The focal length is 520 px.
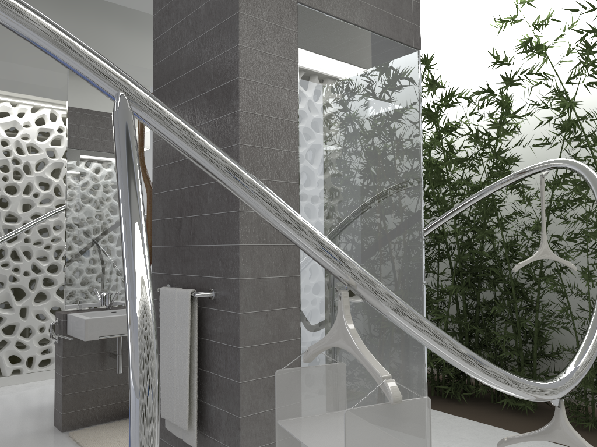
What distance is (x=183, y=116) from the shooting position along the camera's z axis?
94.8 inches

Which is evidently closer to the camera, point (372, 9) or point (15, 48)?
point (372, 9)

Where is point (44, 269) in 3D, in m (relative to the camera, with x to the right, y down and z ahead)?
(-2.89, 0.53, 5.87)

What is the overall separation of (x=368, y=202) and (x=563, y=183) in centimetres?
268

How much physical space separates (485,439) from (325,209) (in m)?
2.67

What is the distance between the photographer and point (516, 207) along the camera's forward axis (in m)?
5.03

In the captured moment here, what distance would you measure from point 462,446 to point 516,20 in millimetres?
3820

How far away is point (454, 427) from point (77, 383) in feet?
9.67

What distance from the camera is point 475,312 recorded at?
5277 millimetres

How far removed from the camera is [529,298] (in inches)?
191

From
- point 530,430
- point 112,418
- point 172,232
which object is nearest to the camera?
point 172,232

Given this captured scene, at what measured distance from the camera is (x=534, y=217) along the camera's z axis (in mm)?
4942

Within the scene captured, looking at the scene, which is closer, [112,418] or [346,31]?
[346,31]

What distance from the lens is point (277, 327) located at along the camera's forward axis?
2128mm

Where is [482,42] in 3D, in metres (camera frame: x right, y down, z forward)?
(2.06, -2.03, 5.78)

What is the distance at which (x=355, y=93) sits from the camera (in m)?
2.50

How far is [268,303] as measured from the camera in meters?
2.10

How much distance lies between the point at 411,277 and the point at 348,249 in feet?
1.62

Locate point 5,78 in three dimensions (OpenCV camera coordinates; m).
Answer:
(-3.03, -1.50, 5.34)

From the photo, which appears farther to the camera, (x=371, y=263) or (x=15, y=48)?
(x=15, y=48)

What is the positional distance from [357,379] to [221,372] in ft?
2.23

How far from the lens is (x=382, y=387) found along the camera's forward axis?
1.02 meters

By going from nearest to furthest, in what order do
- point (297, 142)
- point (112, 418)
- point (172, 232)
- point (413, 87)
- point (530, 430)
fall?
point (297, 142) → point (172, 232) → point (413, 87) → point (112, 418) → point (530, 430)
